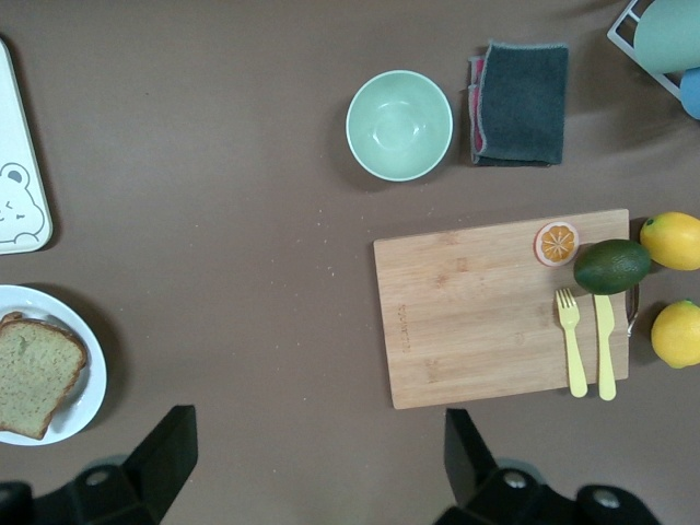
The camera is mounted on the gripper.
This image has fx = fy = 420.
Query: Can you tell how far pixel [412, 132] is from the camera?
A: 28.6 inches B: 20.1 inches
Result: B: 20.1 inches
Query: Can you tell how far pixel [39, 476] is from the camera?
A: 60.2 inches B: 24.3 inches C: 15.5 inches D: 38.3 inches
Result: B: 24.3 inches
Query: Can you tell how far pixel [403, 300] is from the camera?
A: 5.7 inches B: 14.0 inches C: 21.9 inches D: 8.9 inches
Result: C: 21.9 inches
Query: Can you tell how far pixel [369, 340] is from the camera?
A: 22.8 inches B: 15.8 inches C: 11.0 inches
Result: A: 22.8 inches
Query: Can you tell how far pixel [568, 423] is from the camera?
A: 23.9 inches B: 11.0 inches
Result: A: 23.9 inches
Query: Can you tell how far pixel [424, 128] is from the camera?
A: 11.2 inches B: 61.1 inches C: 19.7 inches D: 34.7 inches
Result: C: 19.7 inches
